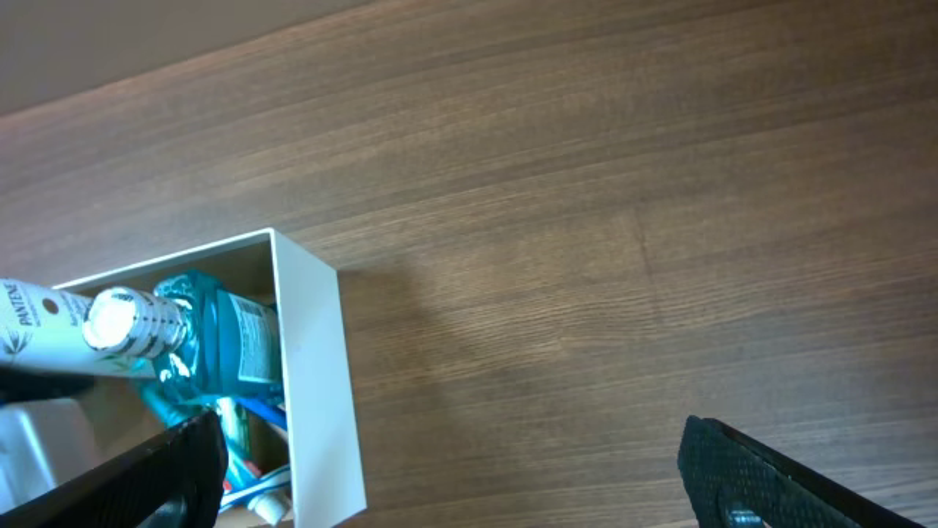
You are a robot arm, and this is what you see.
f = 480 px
Left or right of the claw is the bottle at <194, 327>? Answer in JSON.
=> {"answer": "left"}
how far is the hand from the box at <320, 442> at the finger tips
Report lengths in inches. Answer in JSON.
=> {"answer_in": 9.0}
Need depth of the bottle at <194, 327> from the camera. Report lengths in inches. Answer in JSON.
=> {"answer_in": 10.1}
